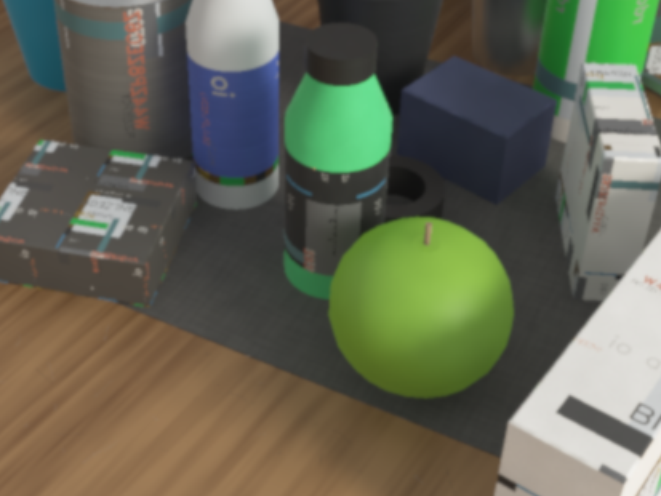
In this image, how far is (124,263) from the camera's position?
1.657 ft

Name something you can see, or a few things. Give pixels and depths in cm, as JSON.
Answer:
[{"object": "box", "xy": [607, 178], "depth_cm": 48.9}, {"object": "can", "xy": [127, 44], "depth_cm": 53.8}]

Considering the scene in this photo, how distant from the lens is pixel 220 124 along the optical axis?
1.783ft

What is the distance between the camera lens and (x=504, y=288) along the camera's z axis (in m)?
0.462

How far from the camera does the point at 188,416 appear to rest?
1.560 feet

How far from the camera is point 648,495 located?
41.4cm

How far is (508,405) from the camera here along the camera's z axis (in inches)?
19.17

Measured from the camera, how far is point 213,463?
0.458 metres

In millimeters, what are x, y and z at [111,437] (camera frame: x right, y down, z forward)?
(-91, 79, 465)

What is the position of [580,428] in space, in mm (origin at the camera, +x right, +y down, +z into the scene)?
(78, 57, 369)

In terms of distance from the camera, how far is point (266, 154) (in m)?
0.564
